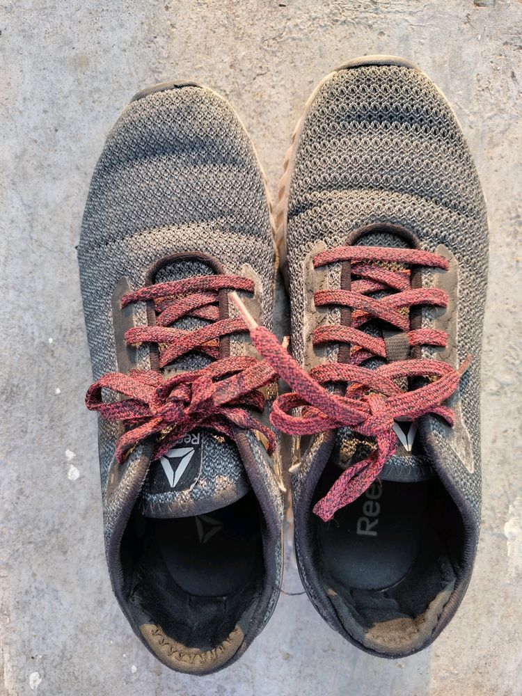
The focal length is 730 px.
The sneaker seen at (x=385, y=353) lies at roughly 34.7 cm from the camera.
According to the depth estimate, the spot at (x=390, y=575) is 35.9 cm from the camera.
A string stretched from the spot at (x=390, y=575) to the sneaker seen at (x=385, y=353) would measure 11.0 cm.
